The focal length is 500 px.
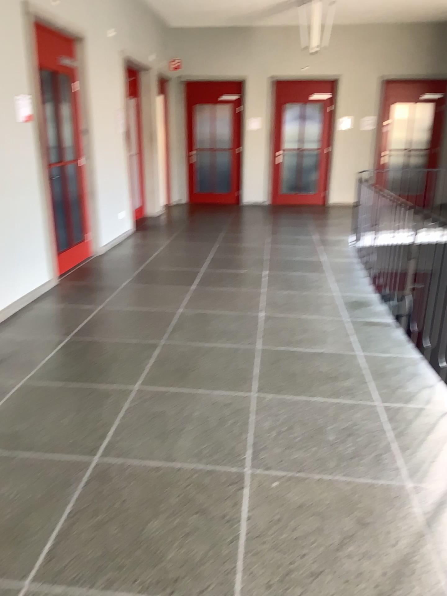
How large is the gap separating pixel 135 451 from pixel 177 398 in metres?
0.53

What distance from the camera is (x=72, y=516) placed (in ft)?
6.33

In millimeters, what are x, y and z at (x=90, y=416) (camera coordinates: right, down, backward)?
(-703, 634, -2617)

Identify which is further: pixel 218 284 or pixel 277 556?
pixel 218 284

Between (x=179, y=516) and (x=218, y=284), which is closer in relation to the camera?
(x=179, y=516)

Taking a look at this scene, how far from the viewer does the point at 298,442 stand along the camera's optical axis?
2.43 metres

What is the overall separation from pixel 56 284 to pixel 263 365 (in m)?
2.49

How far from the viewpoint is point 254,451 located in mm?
2352

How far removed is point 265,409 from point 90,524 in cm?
113

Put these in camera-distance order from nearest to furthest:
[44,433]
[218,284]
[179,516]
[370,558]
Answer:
[370,558] → [179,516] → [44,433] → [218,284]

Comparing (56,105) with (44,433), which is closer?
(44,433)

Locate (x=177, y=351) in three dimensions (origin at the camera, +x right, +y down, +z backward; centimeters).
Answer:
(-33, 38, -343)

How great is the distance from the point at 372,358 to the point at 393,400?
57 centimetres

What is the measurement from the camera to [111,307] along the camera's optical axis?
13.9 feet

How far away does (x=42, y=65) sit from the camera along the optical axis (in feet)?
15.4

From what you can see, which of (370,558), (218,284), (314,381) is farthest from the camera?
(218,284)

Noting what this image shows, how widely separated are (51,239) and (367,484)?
12.4 feet

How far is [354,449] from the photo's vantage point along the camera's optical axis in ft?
7.82

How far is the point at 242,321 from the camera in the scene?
13.1ft

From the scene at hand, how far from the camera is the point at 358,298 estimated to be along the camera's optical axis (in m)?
4.61

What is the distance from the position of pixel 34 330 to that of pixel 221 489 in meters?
2.24

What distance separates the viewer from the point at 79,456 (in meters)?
2.29

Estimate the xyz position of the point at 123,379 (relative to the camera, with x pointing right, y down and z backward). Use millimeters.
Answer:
(-614, 506, -3021)
